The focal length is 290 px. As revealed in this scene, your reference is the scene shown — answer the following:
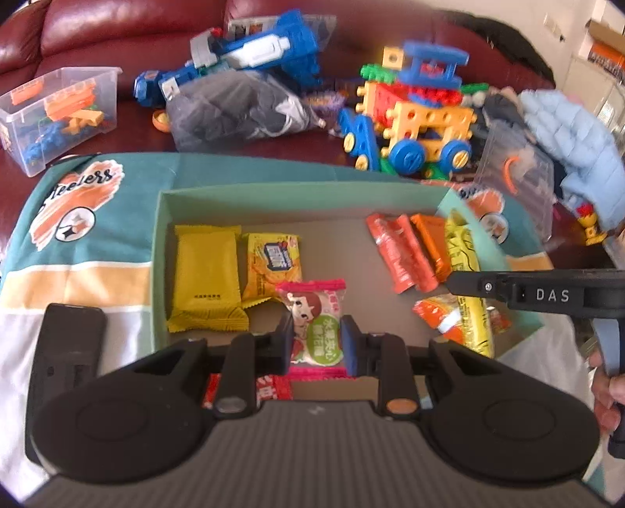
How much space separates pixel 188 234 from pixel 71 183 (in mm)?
236

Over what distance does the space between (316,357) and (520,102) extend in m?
1.27

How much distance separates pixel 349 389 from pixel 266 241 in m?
0.16

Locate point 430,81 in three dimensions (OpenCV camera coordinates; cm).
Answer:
(19.6, -29.0, 40.8)

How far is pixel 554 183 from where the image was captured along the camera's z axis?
0.82 metres

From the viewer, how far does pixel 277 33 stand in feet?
1.70

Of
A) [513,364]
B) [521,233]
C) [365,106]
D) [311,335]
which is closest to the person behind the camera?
[311,335]

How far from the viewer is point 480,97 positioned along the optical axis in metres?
0.82

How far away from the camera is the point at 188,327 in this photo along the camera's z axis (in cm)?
22.2

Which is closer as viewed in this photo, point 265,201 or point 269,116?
point 265,201

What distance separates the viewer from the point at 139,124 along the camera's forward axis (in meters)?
0.53

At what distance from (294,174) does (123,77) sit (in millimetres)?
687

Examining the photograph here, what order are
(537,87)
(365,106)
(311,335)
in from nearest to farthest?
(311,335) < (365,106) < (537,87)

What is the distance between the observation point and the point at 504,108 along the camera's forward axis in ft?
2.57

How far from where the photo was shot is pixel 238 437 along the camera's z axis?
0.05 metres

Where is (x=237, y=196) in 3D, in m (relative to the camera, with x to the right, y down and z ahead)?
(-0.080, -0.056, 0.286)

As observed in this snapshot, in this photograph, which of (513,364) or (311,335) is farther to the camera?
(513,364)

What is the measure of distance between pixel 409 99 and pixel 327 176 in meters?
0.23

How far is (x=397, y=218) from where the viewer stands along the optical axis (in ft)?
1.25

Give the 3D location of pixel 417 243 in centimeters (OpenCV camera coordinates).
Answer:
(12.5, -0.9, 34.3)

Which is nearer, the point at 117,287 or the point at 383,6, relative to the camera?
the point at 117,287

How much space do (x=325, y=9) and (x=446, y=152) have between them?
2.009ft

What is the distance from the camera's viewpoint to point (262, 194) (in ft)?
0.97
